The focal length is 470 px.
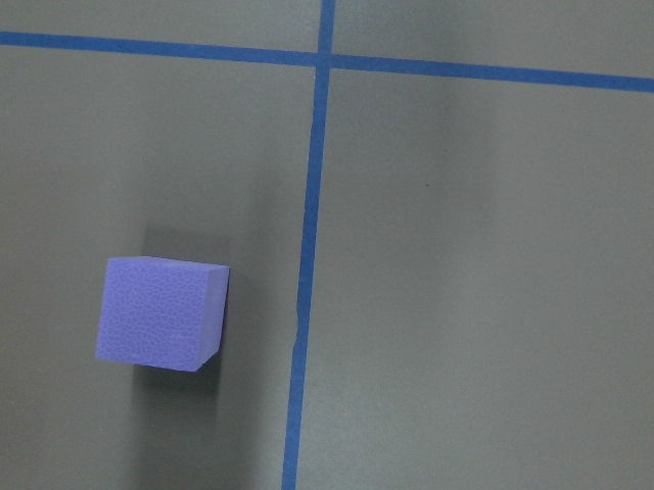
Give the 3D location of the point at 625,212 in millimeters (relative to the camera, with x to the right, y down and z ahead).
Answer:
(213, -22, 335)

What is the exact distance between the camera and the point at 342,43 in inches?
13.34

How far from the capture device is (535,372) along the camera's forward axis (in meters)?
0.334

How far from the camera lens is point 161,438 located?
33.7 cm

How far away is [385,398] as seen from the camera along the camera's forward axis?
335 millimetres

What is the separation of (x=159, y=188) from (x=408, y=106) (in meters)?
0.188

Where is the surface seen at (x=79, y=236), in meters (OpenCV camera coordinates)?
(-0.179, -0.005, 0.340)

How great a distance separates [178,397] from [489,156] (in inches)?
11.09

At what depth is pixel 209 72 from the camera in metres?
0.340

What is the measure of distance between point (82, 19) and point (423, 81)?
9.92 inches

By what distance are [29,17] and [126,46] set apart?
0.076 meters

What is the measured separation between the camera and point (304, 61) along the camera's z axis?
33.9 centimetres

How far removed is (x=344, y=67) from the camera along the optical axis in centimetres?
33.9

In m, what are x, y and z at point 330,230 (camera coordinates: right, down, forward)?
(0.002, -0.009, 0.337)

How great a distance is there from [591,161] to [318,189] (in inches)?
7.70

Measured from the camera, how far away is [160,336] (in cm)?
27.6

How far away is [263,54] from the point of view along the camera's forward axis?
0.339 meters

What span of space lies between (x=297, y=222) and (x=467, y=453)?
20.4cm
